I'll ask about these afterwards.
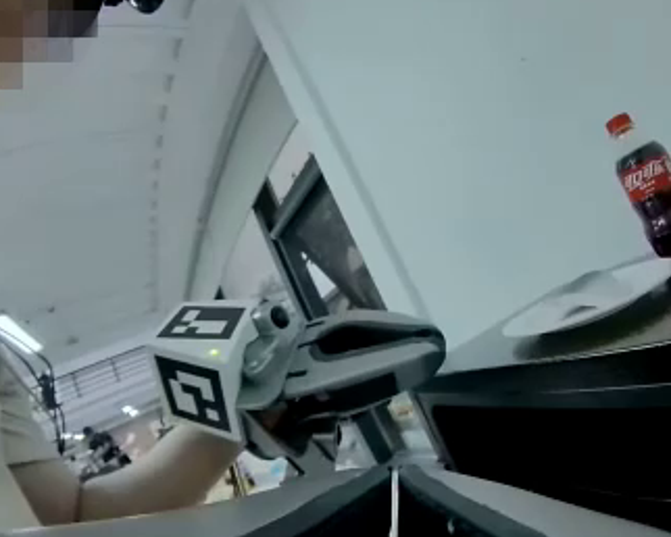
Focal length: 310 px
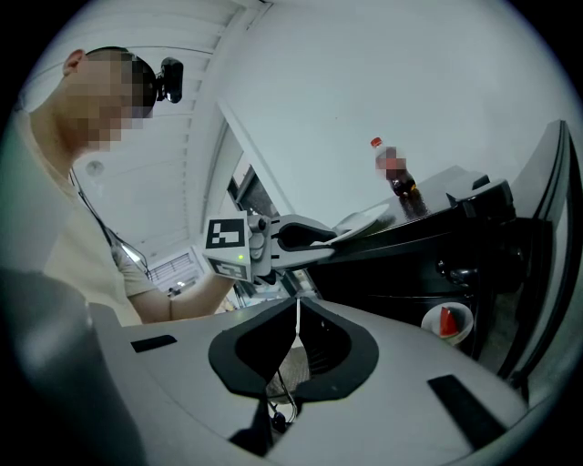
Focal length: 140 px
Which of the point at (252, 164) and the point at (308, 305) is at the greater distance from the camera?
point at (252, 164)
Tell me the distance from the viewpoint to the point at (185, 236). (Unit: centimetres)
337.0
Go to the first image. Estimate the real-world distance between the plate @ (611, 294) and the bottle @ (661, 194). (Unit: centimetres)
15.2
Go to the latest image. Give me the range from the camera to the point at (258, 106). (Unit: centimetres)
66.5
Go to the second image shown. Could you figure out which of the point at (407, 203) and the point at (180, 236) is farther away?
point at (180, 236)
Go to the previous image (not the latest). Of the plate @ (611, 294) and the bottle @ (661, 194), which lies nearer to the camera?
plate
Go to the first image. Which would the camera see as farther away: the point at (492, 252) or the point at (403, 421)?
point at (403, 421)
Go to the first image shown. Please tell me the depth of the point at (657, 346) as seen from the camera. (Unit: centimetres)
9.5
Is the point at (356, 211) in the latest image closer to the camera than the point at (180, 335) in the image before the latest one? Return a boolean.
false
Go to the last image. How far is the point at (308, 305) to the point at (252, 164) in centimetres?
95.8
